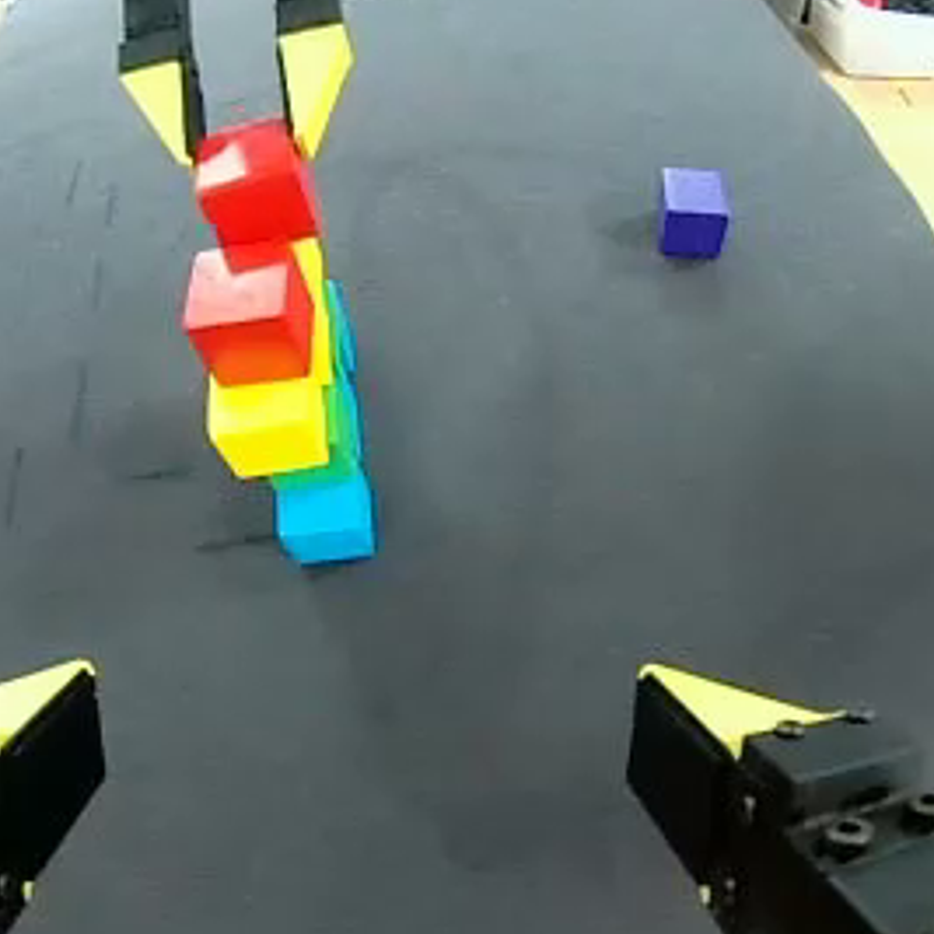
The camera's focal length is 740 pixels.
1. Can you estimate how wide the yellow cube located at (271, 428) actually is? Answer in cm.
Around 3.5 centimeters.
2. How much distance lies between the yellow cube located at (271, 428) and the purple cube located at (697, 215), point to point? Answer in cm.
Around 22.2 centimeters.
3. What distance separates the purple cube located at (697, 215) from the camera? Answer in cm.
Around 30.4 centimeters.
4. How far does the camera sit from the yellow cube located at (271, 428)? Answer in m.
Around 0.215 meters.
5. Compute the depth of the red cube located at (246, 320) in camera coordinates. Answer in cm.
Around 19.9 centimeters.
